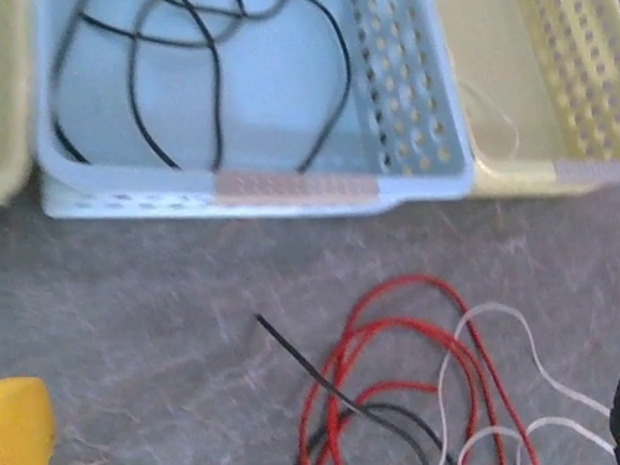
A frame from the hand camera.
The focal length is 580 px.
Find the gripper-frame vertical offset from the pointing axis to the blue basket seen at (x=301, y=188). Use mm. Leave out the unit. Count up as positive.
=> -35
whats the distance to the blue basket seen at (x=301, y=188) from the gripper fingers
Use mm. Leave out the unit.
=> 158
